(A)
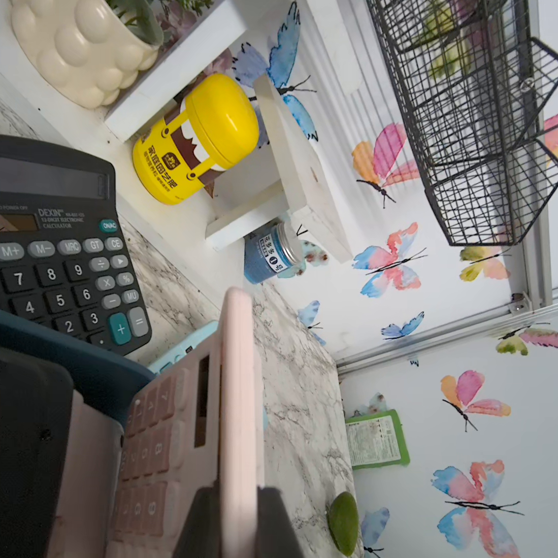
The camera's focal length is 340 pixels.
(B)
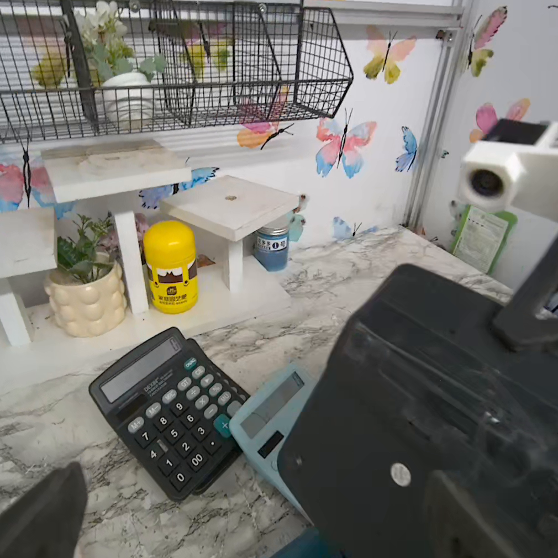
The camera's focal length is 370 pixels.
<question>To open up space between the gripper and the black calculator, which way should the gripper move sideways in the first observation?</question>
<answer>Right</answer>
